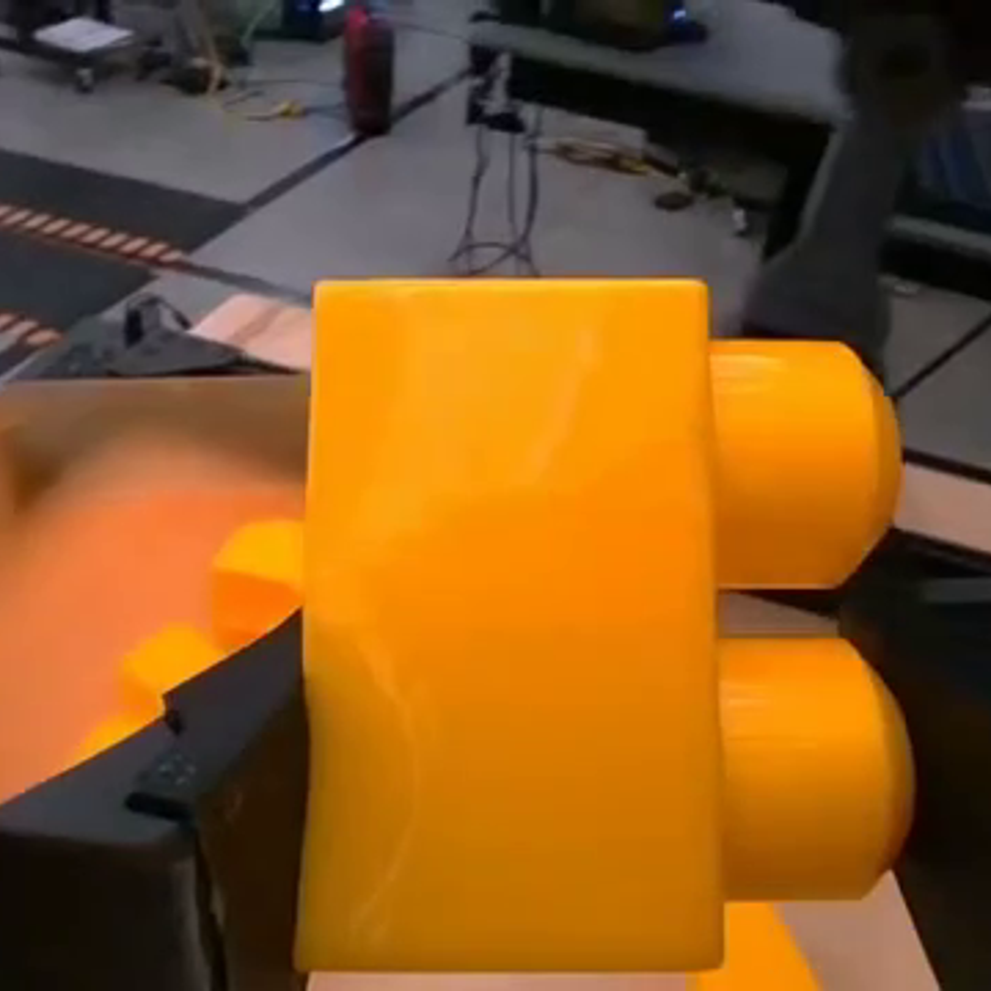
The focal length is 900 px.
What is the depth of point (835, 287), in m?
0.40
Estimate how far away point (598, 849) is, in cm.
7.9
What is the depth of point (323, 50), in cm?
433.4
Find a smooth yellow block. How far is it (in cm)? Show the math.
Position in the image: (513, 851)
Opposite edges: (306, 626), (711, 626)
Size in pixels = 711 - 306 = 405 px
Actual size ≈ 3.7 cm
Depth = focal length × actual size / size in pixels = 900 × 3.7 / 405 = 8.2 cm
